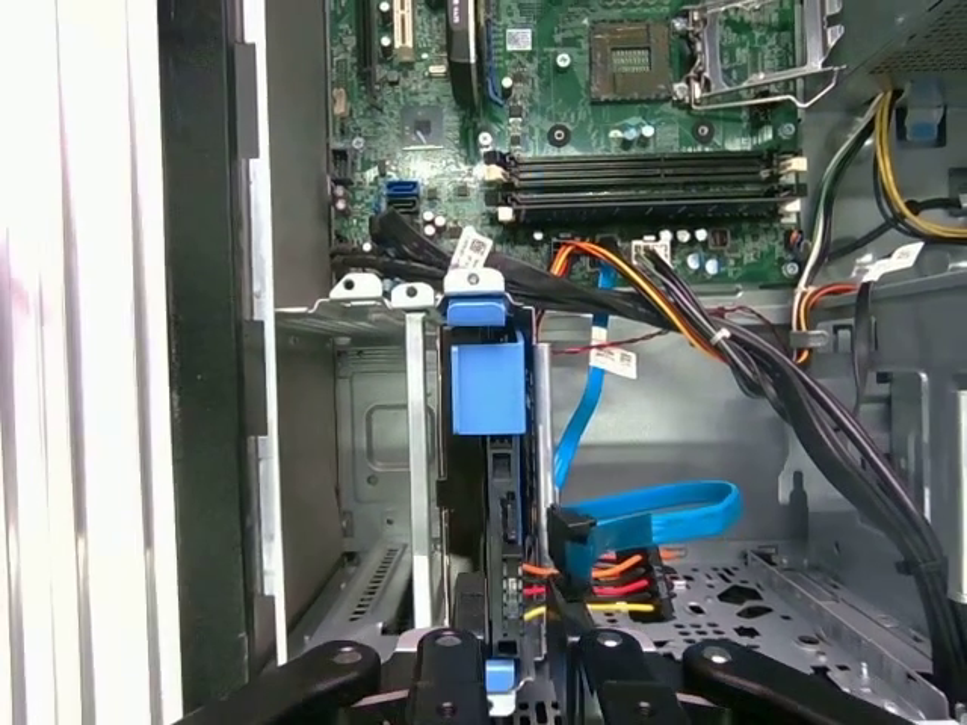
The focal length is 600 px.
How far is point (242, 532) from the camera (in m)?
0.161
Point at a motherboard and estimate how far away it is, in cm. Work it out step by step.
Pixel: (529, 121)
Edge pixels: (331, 142), (798, 142)
Apparent size = 798 - 331 = 467 px
True size: about 24.5 cm
Distance from the camera = focal length * true size / apparent size = 600 * 24.5 / 467 = 31.5 cm
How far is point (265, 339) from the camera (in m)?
0.166
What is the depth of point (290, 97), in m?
0.251
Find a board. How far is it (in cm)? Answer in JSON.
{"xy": [398, 129], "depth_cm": 31.6}
